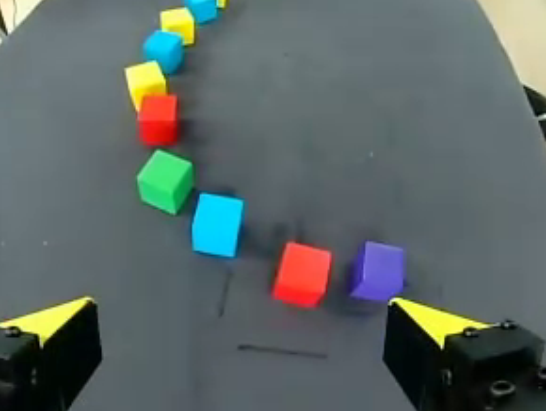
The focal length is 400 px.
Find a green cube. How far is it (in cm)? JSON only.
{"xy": [166, 178], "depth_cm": 27.3}
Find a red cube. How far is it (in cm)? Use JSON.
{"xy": [305, 268], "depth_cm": 24.0}
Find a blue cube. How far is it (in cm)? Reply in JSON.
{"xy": [217, 215], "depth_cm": 25.8}
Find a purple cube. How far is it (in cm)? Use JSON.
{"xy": [377, 281], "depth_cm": 24.0}
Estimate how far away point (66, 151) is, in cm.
31.7
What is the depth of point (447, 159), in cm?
34.3
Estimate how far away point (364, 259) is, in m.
0.248
